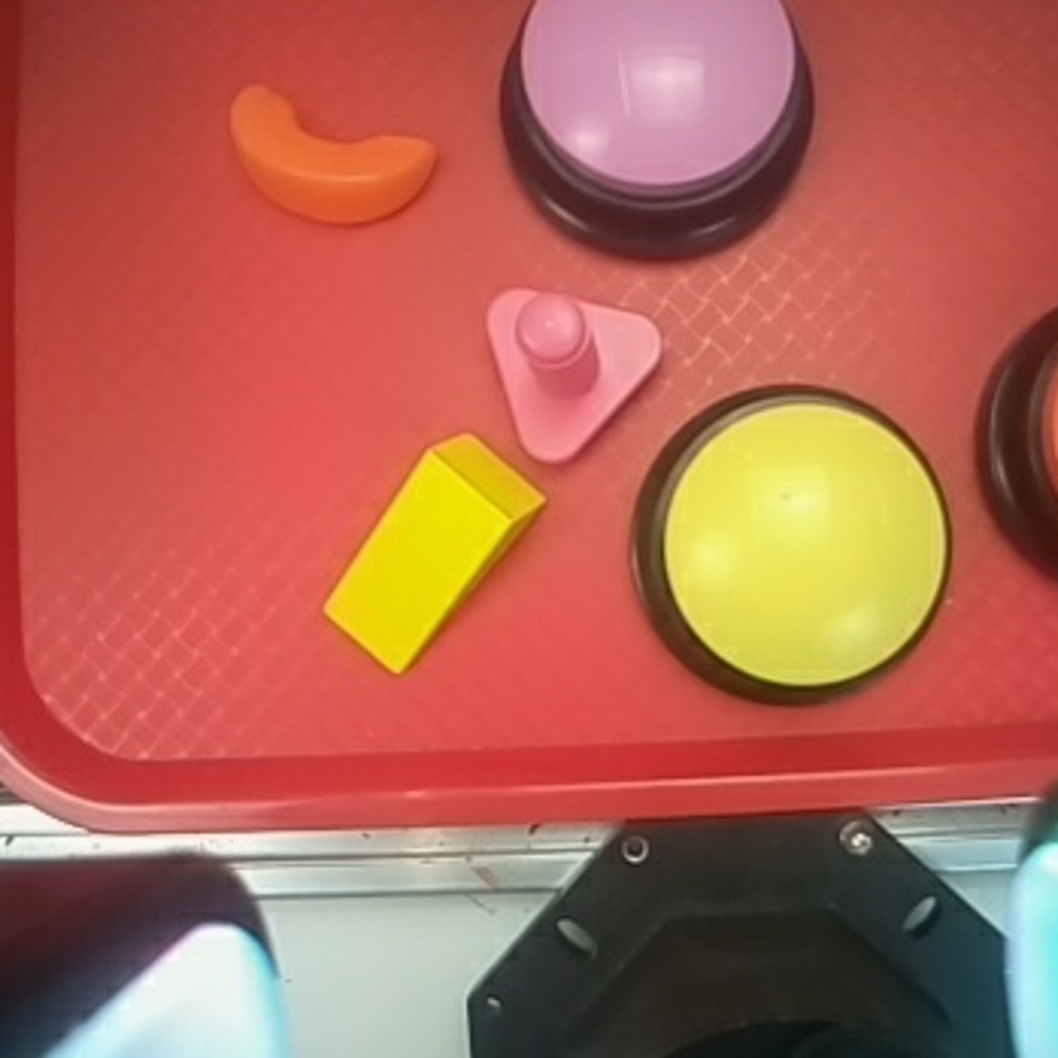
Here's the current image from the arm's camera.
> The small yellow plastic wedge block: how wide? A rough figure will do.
3 centimeters
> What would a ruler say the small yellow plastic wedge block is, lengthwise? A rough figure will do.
6 centimeters
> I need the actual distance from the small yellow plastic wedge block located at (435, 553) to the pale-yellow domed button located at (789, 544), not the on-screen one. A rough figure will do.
9 centimeters
